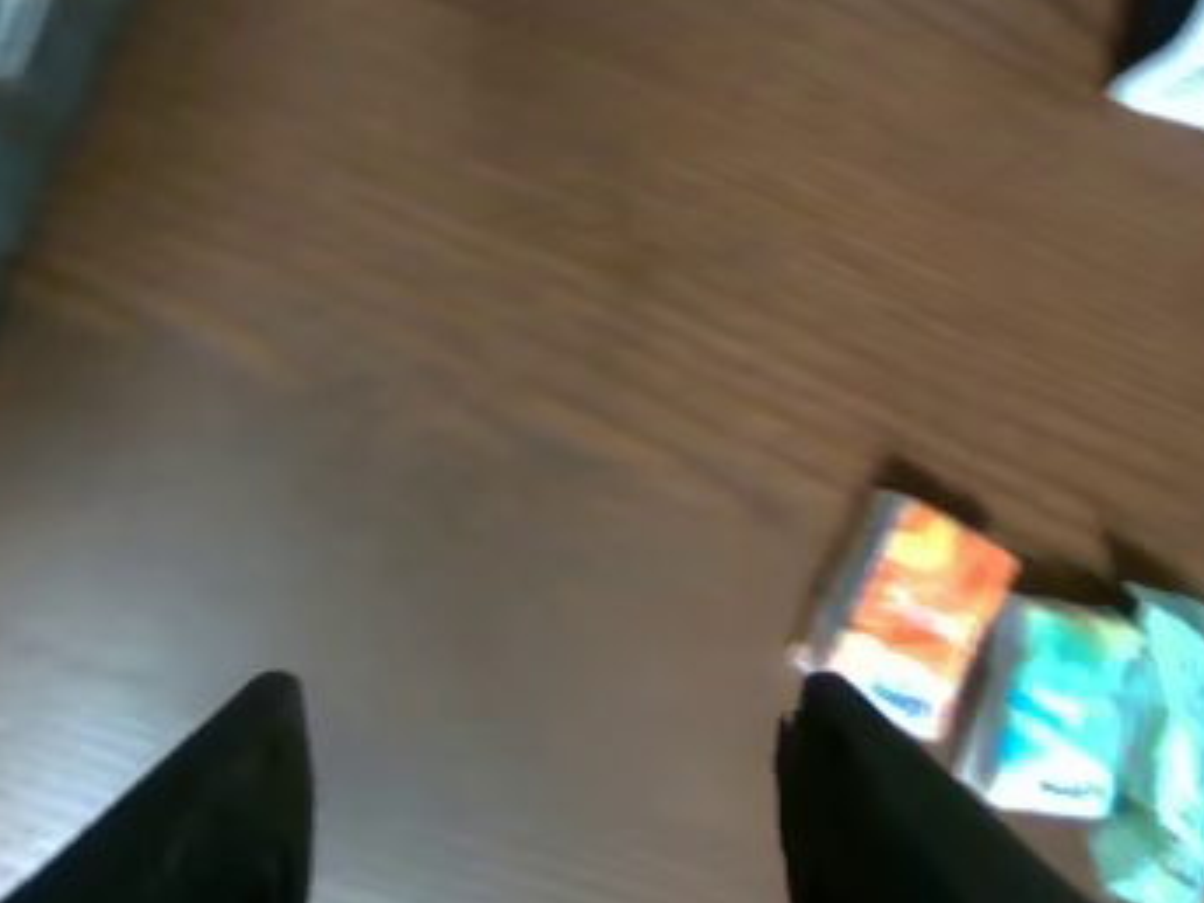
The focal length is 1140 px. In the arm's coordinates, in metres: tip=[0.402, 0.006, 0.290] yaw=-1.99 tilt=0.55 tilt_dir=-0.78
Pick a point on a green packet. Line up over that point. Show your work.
Green packet: at (1153, 848)
Where the gripper would land: (343, 485)
Gap right in the picture ~ 0.276 m
Gap up in the picture ~ -0.122 m
Picture right, in the arm's axes = (cos(yaw), sin(yaw)) = (cos(-1.99), sin(-1.99)) = (-0.407, -0.913)
Picture up, in the arm's axes = (-sin(yaw), cos(yaw)) = (0.913, -0.407)
Move = gap right * picture right + gap up * picture up = 0.276 * (-0.407, -0.913) + (-0.122) * (0.913, -0.407) = (-0.224, -0.202) m
Goal = tip + move = (0.402, 0.006) + (-0.224, -0.202) = (0.178, -0.196) m
Distance to move = sqrt((-0.224)**2 + (-0.202)**2) = 0.302 m
Lined up before moving (within 0.02 m)? 0.302 >= 0.02, so no
